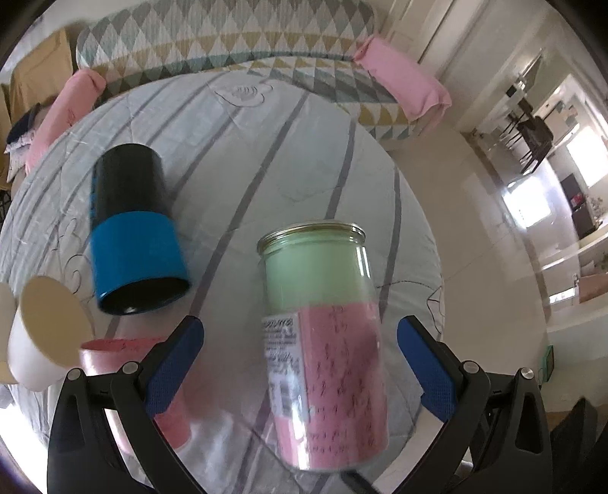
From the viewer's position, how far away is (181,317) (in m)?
0.143

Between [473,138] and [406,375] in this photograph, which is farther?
[473,138]

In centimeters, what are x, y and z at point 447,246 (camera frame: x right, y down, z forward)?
(84.7, -2.0, 114.6)

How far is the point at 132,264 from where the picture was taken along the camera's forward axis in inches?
3.80

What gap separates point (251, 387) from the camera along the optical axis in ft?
0.443

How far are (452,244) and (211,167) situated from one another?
54.30 inches

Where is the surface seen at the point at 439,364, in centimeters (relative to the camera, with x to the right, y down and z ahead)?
(5.2, 4.2, 6.7)

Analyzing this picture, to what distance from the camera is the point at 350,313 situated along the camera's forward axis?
0.103 meters

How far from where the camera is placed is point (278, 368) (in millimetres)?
103

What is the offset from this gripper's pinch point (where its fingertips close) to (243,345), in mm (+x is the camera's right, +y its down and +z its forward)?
(-37, 29, 14)

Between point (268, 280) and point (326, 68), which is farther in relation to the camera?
point (326, 68)

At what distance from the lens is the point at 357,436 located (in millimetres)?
83

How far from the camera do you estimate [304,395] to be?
9.3cm

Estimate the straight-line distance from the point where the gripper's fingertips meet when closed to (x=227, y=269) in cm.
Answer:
6.3

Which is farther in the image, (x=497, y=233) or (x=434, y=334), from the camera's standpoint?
(x=497, y=233)

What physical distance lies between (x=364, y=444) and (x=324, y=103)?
32.5 cm

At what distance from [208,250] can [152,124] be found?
0.172m

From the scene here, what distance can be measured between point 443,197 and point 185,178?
1535 mm

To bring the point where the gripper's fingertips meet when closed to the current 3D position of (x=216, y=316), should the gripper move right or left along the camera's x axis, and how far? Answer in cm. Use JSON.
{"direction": "left", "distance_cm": 5.6}

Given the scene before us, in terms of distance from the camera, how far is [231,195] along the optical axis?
181mm

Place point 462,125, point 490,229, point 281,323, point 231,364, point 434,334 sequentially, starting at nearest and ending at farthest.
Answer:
point 281,323 → point 231,364 → point 434,334 → point 490,229 → point 462,125

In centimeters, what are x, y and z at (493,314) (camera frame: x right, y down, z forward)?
(123.8, 41.0, 106.1)

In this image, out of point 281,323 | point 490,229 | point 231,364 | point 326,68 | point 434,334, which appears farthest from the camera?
point 490,229

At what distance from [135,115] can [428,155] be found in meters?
1.740

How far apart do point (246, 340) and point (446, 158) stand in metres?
1.942

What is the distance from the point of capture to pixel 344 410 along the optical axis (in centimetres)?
8.8

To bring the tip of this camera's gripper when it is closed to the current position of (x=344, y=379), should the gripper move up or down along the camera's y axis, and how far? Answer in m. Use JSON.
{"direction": "down", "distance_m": 0.023}
